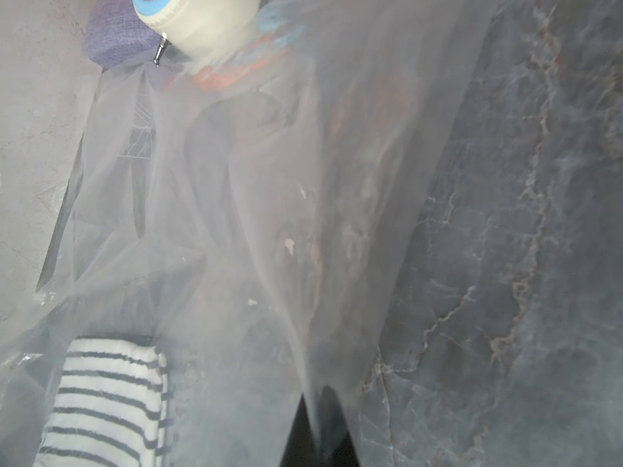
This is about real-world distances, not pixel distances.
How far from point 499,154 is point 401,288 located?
7.0 centimetres

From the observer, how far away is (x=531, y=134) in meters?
0.112

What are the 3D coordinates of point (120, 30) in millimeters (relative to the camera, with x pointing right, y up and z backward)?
(-174, 173, -274)

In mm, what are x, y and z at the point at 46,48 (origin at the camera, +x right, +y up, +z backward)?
(-321, 210, -368)

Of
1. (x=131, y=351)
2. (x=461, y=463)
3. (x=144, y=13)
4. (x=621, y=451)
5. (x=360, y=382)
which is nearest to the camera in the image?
(x=621, y=451)

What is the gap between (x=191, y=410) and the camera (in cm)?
21.1

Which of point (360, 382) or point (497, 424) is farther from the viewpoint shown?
point (360, 382)

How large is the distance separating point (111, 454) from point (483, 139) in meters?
0.336

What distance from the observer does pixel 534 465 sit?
0.103 metres

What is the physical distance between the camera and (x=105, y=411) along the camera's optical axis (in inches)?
9.93

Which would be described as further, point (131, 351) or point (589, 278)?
point (131, 351)

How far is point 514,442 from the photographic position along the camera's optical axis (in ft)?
0.351

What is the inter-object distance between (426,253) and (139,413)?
248 mm

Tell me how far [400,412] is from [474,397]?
0.114 feet

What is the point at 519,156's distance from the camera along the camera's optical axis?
11.4 cm

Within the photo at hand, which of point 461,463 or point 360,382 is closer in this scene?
point 461,463

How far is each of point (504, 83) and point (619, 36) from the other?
1.44 inches

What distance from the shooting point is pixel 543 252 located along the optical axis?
4.20 inches

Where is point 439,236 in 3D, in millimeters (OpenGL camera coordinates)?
(59, -1, -129)

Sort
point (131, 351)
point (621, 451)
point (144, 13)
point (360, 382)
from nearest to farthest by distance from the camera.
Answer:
point (621, 451), point (360, 382), point (144, 13), point (131, 351)

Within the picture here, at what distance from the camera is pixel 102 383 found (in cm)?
26.2

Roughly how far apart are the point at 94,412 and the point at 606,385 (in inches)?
13.70

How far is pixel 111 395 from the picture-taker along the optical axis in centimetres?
25.3
